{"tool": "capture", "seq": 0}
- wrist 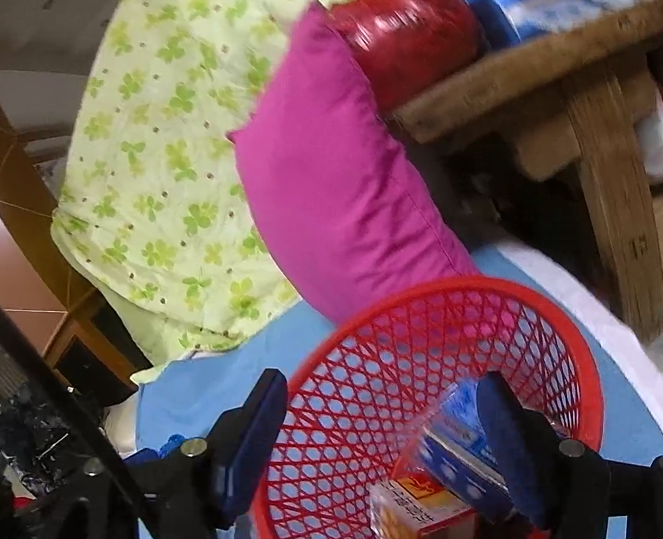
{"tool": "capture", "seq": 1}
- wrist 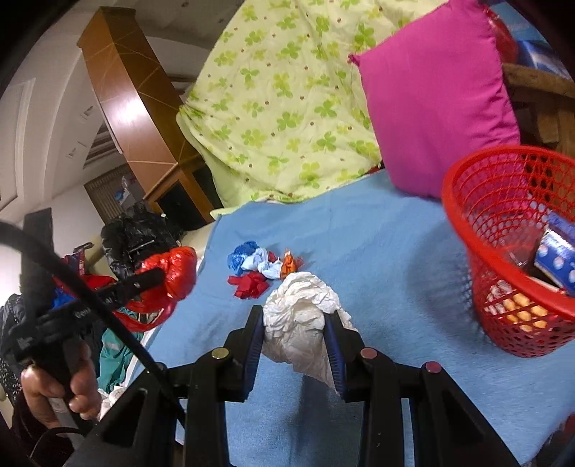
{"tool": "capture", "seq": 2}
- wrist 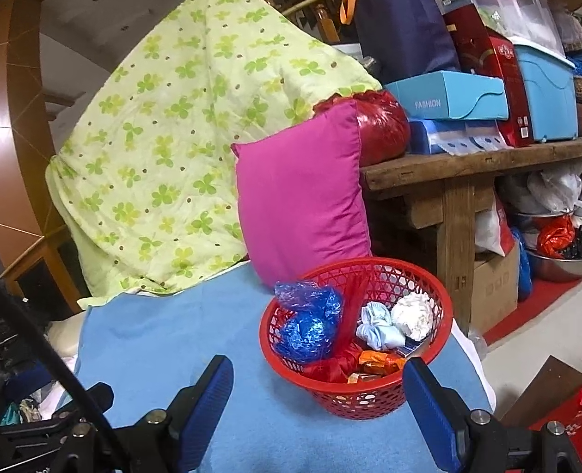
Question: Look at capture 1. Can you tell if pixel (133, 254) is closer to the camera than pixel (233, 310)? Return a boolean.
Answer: False

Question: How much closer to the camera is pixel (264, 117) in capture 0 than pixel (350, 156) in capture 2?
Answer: 2.6 inches

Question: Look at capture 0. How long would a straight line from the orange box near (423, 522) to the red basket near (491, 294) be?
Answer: About 6.6 inches

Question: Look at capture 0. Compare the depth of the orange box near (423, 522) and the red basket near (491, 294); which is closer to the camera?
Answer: The orange box

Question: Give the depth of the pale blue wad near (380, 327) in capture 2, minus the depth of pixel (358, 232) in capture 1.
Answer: -4.3 inches

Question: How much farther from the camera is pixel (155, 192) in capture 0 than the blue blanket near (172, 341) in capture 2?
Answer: 18.7 inches

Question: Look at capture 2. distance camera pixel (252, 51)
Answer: About 33.4 inches

